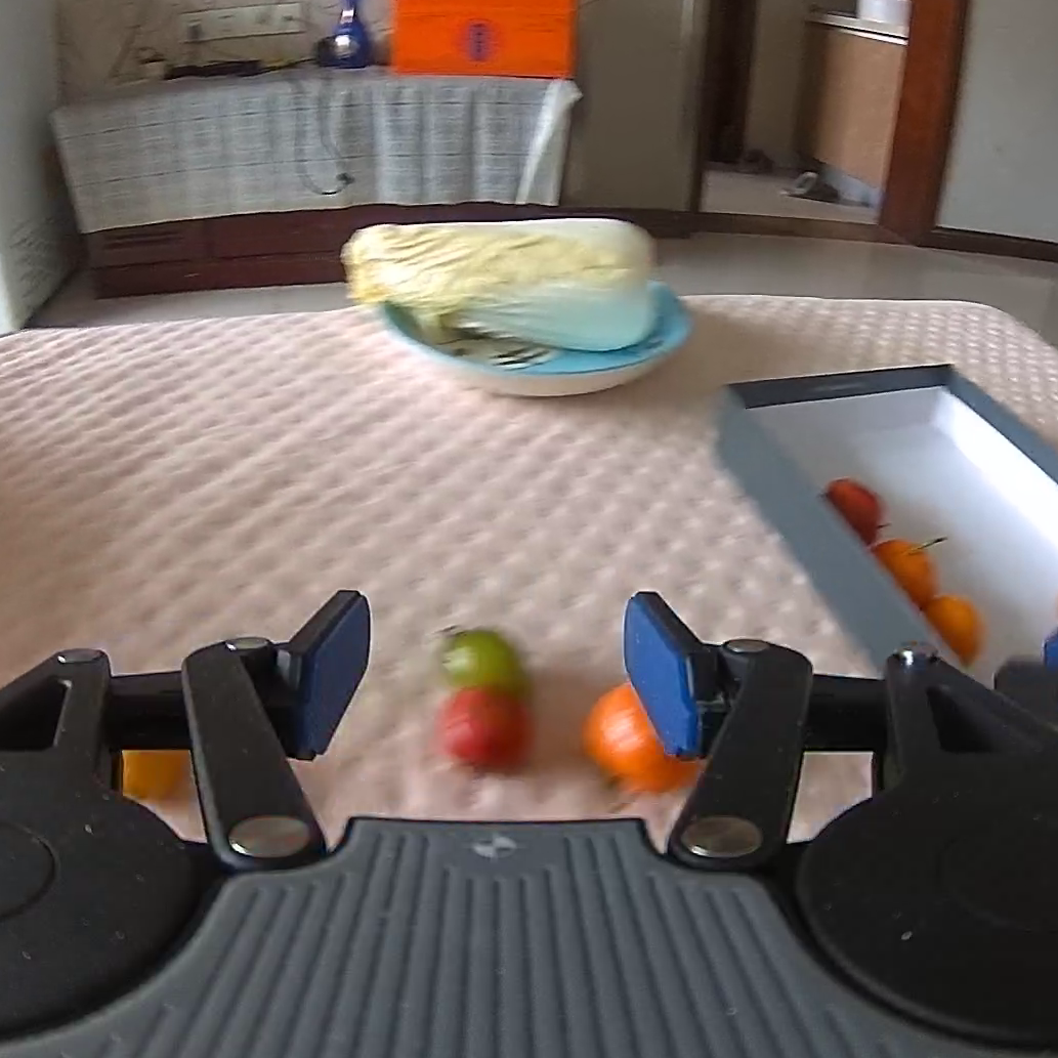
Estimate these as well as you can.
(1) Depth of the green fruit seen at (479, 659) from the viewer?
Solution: 0.25m
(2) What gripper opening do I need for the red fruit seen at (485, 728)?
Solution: 0.03m
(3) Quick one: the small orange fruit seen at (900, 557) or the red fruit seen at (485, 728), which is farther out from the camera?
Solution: the small orange fruit
